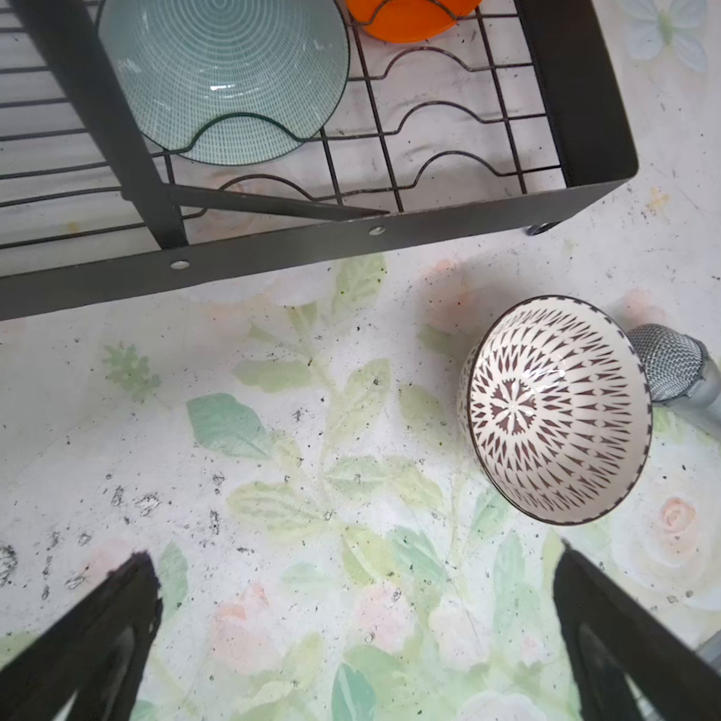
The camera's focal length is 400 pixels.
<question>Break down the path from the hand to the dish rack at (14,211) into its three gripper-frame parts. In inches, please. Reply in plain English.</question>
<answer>Looks like 7.3 inches to the left, 2.0 inches up and 6.7 inches forward.</answer>
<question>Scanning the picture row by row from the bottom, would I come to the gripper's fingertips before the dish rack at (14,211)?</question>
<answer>Yes.</answer>
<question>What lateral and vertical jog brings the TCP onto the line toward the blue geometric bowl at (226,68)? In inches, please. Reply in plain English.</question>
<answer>It needs 2.8 inches to the left and 4.6 inches up.</answer>
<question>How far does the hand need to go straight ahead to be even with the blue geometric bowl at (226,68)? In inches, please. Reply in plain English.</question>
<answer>I'd say 8.1 inches.</answer>
